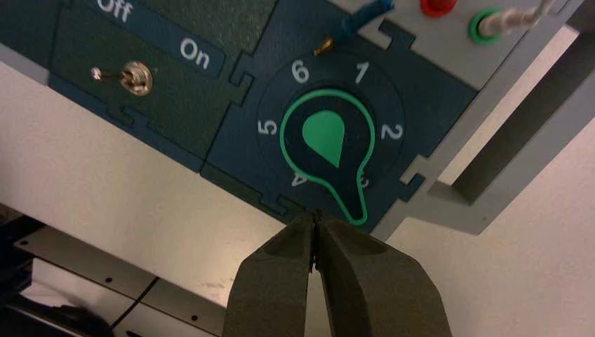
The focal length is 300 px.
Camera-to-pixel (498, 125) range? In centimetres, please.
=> roughly 21.8 cm
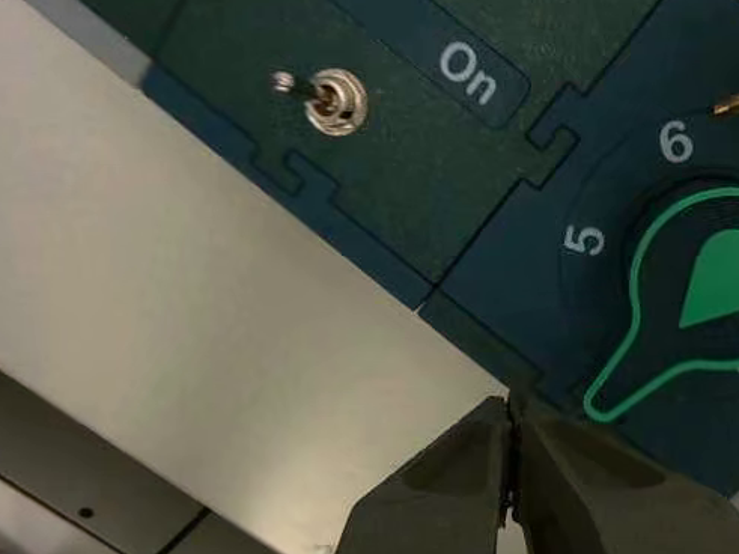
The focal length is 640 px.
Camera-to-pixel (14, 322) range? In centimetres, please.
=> roughly 34.2 cm
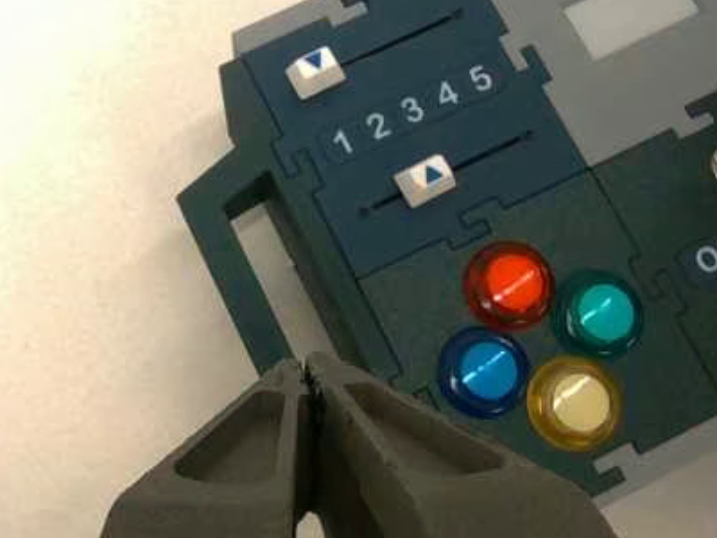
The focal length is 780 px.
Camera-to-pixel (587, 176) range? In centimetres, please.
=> roughly 30.7 cm
